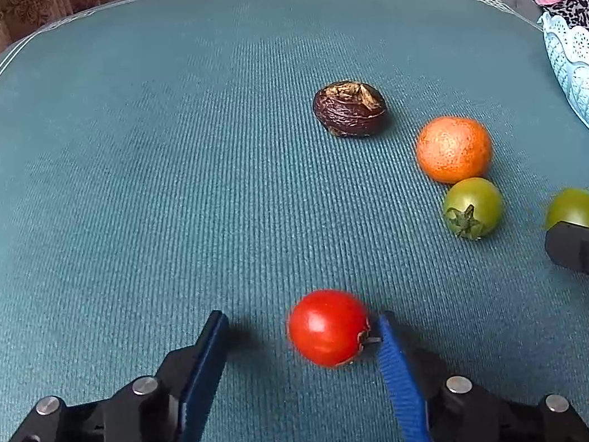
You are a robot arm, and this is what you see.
Question: Tell me if the dark brown fruit at (348, 107) would slide into a 0.025 meters opening without touching the sides. (yes/no)
Answer: No

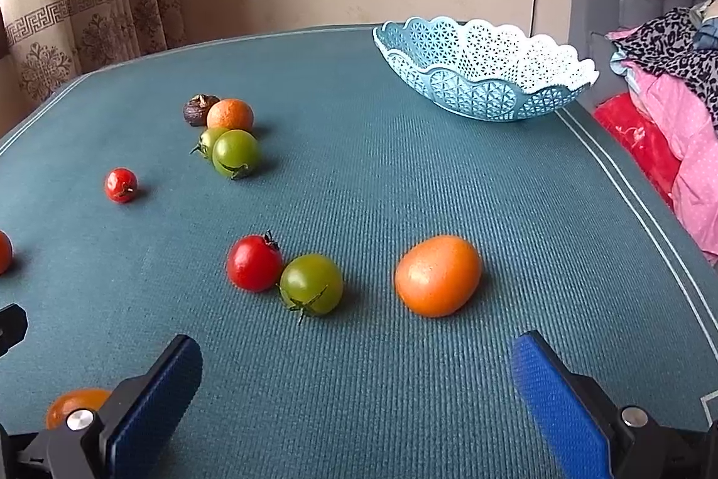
Question: Tell me if the glossy green tomato at (313, 281) would slide into a 0.04 meters opening without touching the sides. (yes/no)
Answer: Yes

